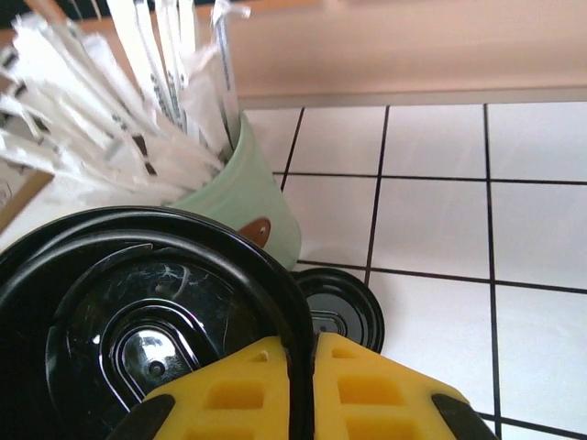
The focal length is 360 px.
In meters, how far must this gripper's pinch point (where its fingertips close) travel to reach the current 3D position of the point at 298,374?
0.012

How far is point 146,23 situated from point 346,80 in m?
0.260

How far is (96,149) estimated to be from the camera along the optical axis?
0.723 feet

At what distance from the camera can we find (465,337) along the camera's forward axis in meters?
0.276

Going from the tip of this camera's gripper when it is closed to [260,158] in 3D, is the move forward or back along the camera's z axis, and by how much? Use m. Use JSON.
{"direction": "forward", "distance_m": 0.155}

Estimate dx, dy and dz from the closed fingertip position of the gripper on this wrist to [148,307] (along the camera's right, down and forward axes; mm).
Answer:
(-42, -11, 6)

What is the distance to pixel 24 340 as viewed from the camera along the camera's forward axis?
0.297 ft

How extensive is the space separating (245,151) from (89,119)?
97 mm

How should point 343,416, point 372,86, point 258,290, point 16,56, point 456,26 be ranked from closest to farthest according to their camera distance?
point 343,416 → point 258,290 → point 16,56 → point 456,26 → point 372,86

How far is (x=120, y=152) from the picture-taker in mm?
153

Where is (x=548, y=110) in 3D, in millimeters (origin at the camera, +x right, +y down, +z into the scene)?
(254, -113, 356)

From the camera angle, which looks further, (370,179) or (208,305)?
(370,179)

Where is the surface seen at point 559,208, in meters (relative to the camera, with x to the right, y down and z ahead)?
(0.228, -0.013, 0.307)

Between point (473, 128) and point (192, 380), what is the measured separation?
1.256 ft

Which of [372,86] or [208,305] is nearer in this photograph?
[208,305]

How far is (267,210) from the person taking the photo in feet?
0.865

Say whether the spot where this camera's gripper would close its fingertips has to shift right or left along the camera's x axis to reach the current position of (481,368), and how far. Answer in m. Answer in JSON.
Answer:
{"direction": "right", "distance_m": 0.136}

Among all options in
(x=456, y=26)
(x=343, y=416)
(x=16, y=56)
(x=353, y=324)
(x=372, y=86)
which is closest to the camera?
(x=343, y=416)

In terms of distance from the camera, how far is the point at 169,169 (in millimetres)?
169

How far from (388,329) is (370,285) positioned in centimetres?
4.0

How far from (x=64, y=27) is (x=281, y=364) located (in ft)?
0.768

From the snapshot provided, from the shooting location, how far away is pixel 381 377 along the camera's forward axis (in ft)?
0.227

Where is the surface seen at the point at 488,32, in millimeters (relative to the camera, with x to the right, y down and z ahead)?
(189, -186, 348)

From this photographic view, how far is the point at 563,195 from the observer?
0.311m

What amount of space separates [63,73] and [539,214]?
366 mm

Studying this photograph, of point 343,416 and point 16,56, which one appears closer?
point 343,416

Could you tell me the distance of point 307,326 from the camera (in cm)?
8.2
